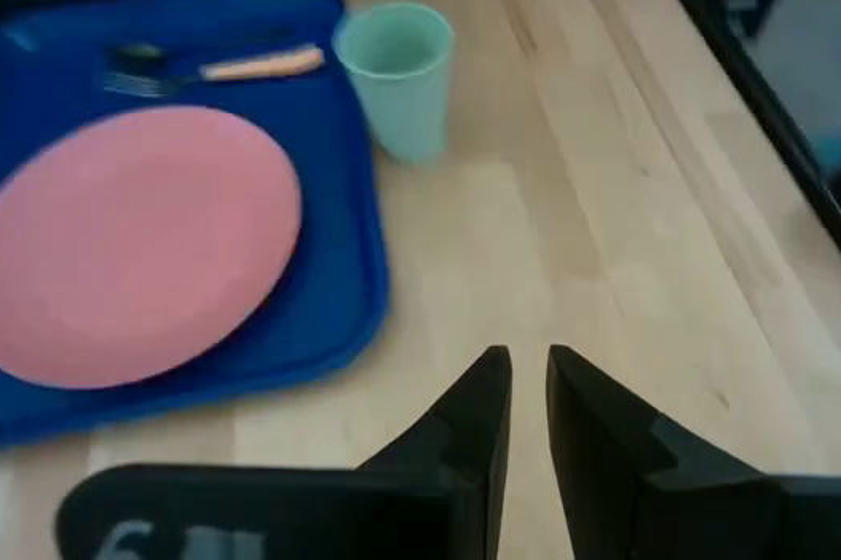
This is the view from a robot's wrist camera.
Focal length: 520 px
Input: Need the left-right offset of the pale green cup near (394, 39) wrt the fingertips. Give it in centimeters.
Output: 7.8 cm to the left.
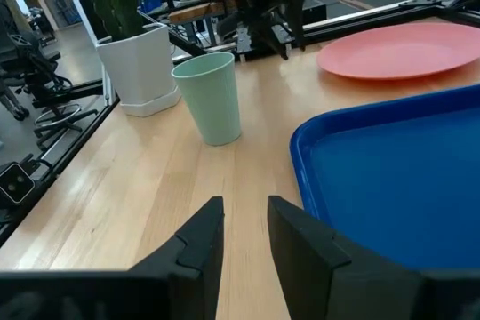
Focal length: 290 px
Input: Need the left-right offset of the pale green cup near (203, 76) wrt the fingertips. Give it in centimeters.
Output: 3.3 cm to the left.
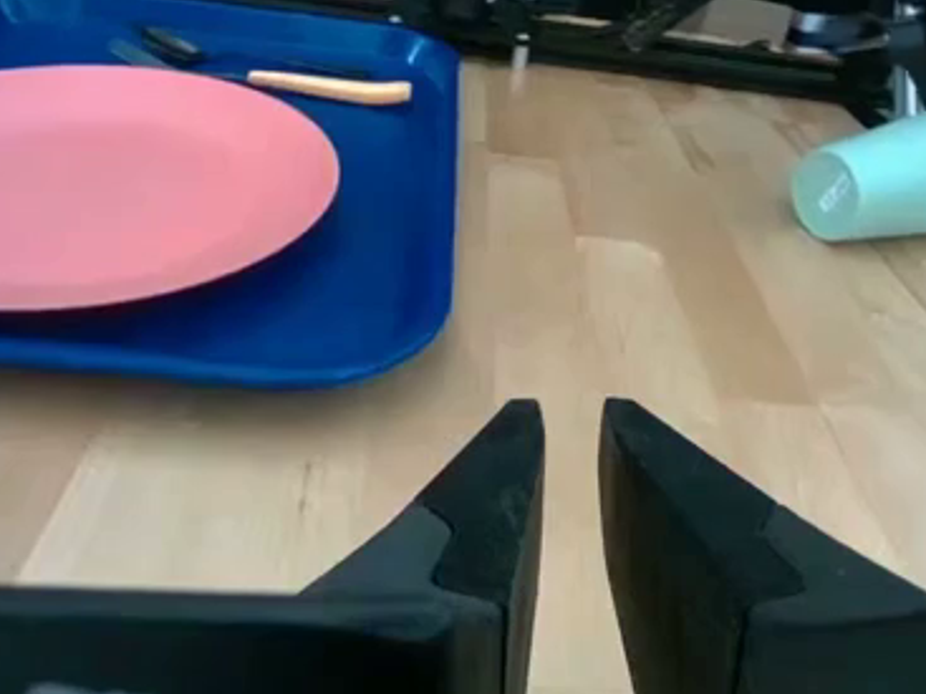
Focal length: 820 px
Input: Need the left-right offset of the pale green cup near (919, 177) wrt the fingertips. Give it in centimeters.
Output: 24.0 cm to the right.
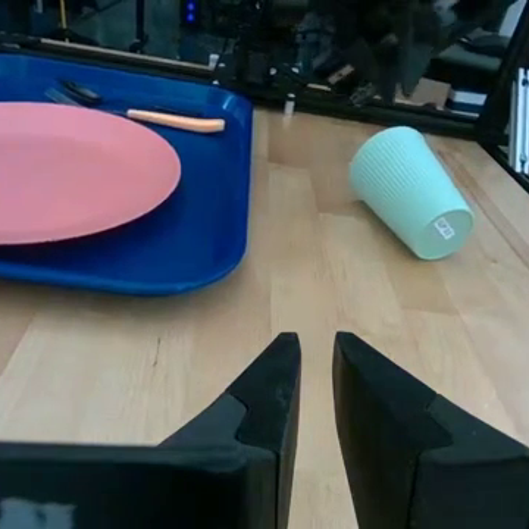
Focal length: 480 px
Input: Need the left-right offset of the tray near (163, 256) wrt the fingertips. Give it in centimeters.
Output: 9.1 cm to the left.
